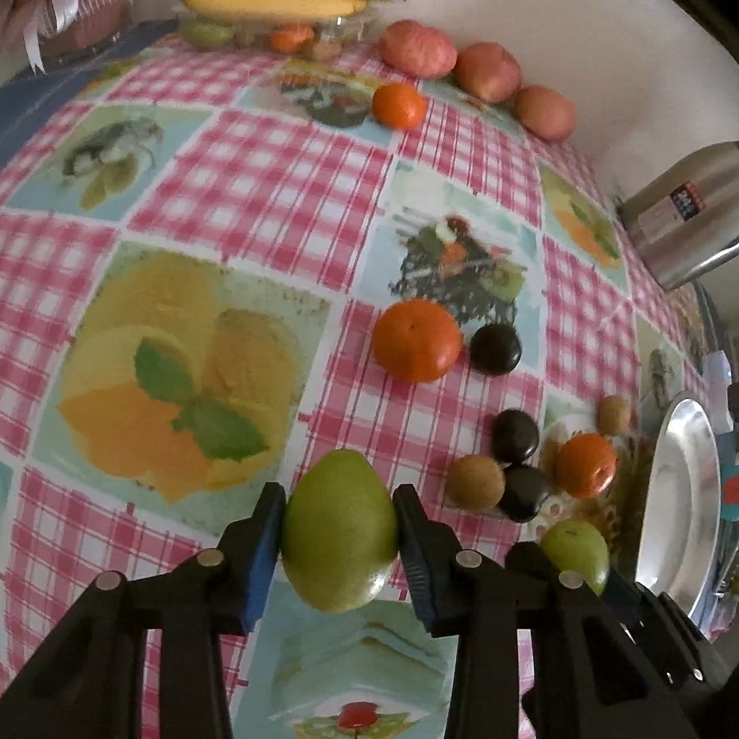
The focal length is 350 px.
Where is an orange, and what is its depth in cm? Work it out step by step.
Position in the image: (415, 337)
Edges: (386, 310), (447, 371)
Apparent span = sqrt((447 - 386)^2 + (371 - 310)^2) = 86 px
Actual span: about 3.5 cm
Distance from the camera = focal length * actual span / apparent span = 350 * 3.5 / 86 = 14.2 cm
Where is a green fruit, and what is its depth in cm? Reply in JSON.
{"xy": [339, 537], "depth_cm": 9.6}
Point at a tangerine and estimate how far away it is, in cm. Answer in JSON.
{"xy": [399, 106], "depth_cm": 17.1}
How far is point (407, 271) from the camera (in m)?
0.173
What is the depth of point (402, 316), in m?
0.136
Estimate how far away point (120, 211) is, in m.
0.144
